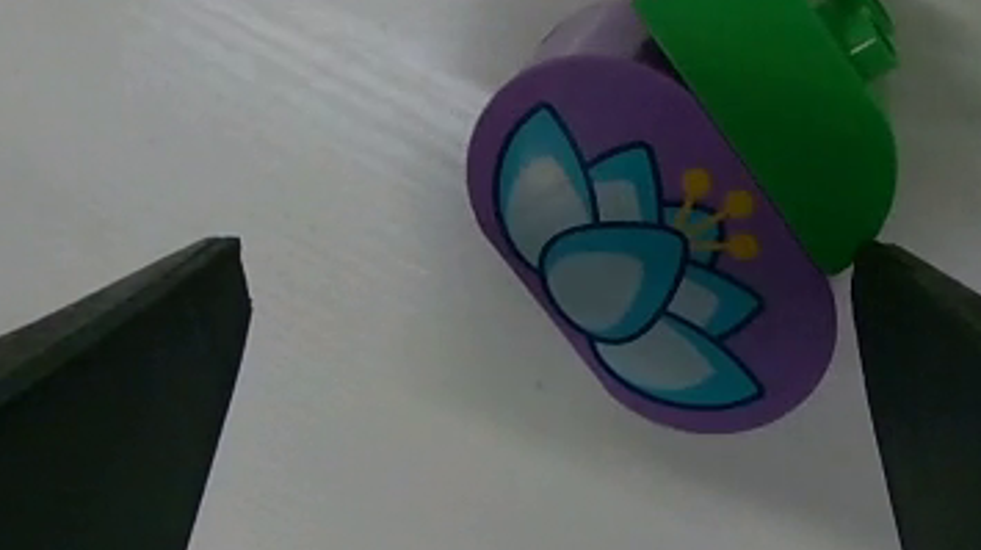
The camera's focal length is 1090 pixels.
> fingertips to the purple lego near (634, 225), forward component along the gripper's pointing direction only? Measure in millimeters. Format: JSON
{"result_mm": 6}
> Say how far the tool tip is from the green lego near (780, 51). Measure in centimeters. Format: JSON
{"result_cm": 4.3}
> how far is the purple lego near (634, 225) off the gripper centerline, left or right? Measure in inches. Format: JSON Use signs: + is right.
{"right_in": 0.5}
